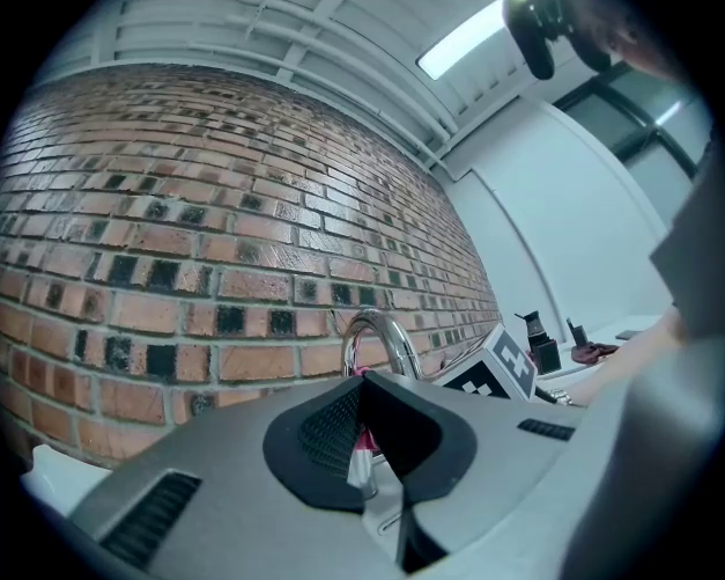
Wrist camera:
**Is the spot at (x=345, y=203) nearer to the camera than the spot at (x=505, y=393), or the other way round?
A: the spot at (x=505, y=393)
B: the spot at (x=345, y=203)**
A

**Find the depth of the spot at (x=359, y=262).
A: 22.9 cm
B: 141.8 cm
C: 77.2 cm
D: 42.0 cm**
D

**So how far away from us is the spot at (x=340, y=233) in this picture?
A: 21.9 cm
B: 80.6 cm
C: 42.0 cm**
C

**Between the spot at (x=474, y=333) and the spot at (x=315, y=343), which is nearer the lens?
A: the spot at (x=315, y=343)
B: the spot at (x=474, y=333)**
A

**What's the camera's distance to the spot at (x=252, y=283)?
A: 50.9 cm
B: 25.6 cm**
B

